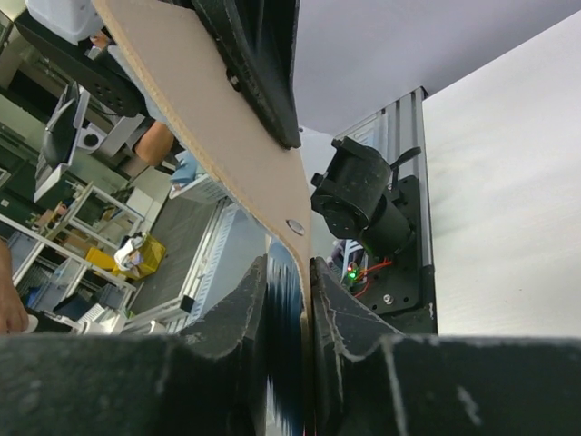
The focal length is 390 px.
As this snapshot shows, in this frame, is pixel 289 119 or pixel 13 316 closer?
pixel 289 119

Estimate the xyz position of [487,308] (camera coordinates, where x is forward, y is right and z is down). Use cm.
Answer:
(35.8, 18.2, 8.3)

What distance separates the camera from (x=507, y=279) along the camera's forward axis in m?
0.360

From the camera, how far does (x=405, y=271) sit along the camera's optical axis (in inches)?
17.36

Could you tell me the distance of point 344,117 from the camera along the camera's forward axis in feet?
2.421

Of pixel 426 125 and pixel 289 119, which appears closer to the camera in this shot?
pixel 289 119

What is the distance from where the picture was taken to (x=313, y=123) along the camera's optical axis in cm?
76.0

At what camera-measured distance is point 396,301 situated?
428 millimetres

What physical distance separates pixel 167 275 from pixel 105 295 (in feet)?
2.353

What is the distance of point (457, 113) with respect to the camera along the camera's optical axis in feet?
1.803

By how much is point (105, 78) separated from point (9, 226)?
3.552m

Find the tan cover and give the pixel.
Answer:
[202, 118]

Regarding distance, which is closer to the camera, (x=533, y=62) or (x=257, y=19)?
(x=257, y=19)

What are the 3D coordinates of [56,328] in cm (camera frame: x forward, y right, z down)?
(88.1, -52.5, 24.8)

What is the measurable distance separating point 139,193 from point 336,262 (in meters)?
4.534

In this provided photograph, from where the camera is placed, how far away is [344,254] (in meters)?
0.548

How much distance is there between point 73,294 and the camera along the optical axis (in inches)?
128.67

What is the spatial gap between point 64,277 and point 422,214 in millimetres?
3627
